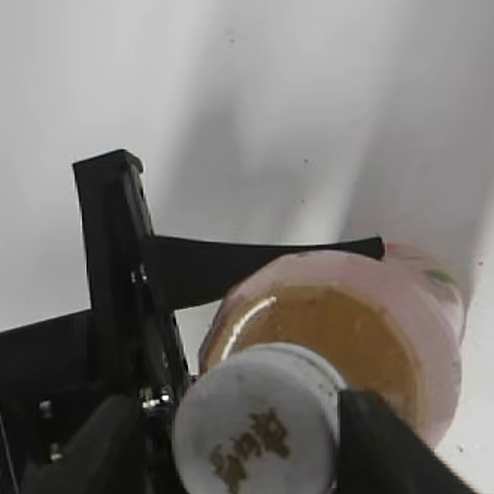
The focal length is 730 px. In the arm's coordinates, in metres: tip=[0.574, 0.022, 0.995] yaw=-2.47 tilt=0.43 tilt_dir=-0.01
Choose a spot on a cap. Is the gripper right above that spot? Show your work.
Cap: at (255, 436)
Spot straight below the gripper: (241, 447)
Error right in the picture ≈ 0.002 m
Error up in the picture ≈ 0.002 m
Picture right, in the arm's axes = (cos(yaw), sin(yaw)) = (cos(-2.47), sin(-2.47)) = (-0.783, -0.622)
Picture up, in the arm's axes = (-sin(yaw), cos(yaw)) = (0.622, -0.783)
Move = error right · picture right + error up · picture up = 0.002 · (-0.783, -0.622) + 0.002 · (0.622, -0.783) = (0.000, -0.003) m
Goal = tip + move = (0.574, 0.022) + (0.000, -0.003) = (0.574, 0.019) m
Distance to move = √(0.000² + (-0.003)²) = 0.003 m
Lined up (within 0.02 m)? 0.003 < 0.02, so yes
